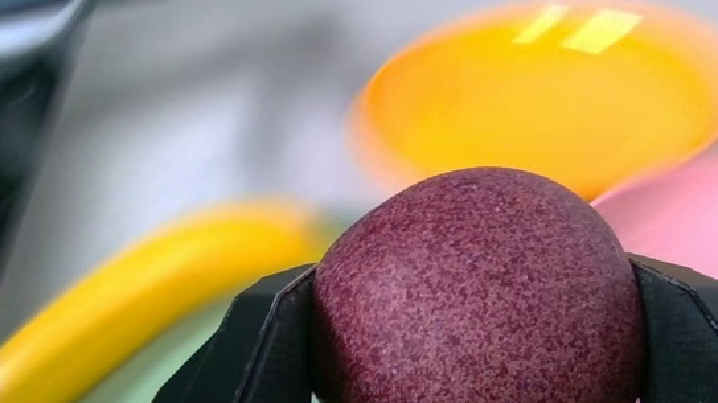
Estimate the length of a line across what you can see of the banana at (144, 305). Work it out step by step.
Physical span ≈ 3.7 cm
Opposite edges: (115, 258), (160, 332)
Apparent span = √((160 − 115)² + (332 − 258)²) = 87 px
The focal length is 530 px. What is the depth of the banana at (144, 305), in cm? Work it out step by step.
Depth = focal length × physical span / apparent span = 530 × 3.7 / 87 = 22.5 cm
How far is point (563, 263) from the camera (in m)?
0.082
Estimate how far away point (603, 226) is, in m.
0.093
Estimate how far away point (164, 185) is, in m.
0.326
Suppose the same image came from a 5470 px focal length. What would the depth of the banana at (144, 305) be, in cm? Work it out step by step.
Depth = focal length × physical span / apparent span = 5470 × 3.7 / 87 = 232.6 cm
